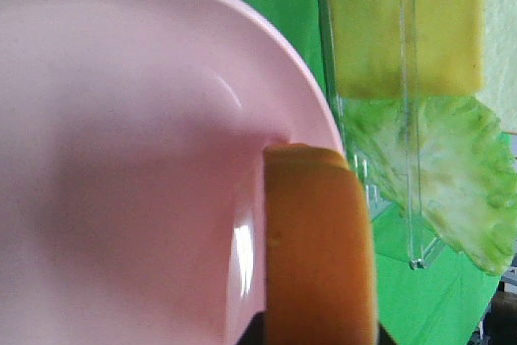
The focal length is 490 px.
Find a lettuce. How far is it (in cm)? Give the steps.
Position in the image: (470, 196)
Edge pixels: (412, 201), (484, 105)
Size in the image = sqrt((484 - 412)^2 + (201 - 105)^2) = 120 px
Physical size ≈ 5.9 cm
Distance from the camera = focal length * physical size / size in the image = 490 * 5.9 / 120 = 24.1 cm
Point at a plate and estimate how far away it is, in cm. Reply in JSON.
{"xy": [138, 110], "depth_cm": 15.0}
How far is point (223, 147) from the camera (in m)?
0.18
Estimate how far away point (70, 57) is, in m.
0.13
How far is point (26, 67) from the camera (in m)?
0.12
